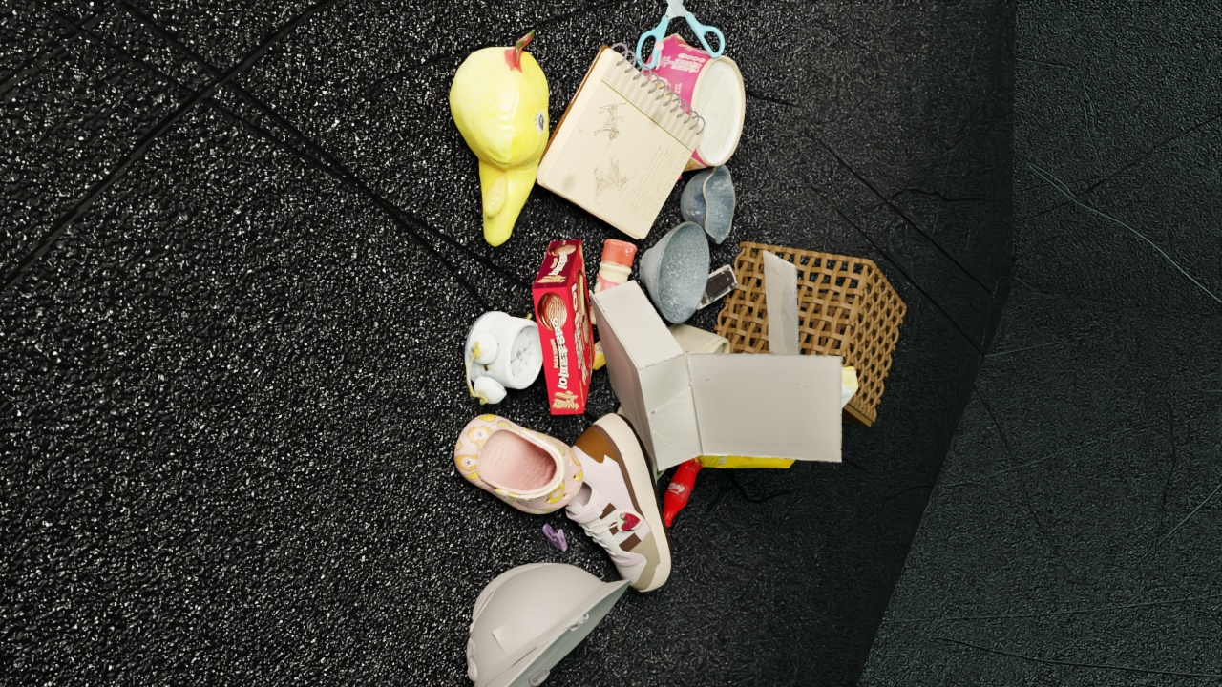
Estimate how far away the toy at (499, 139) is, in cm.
85.0
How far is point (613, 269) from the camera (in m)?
1.07
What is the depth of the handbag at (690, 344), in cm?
124.8
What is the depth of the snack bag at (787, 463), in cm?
126.1
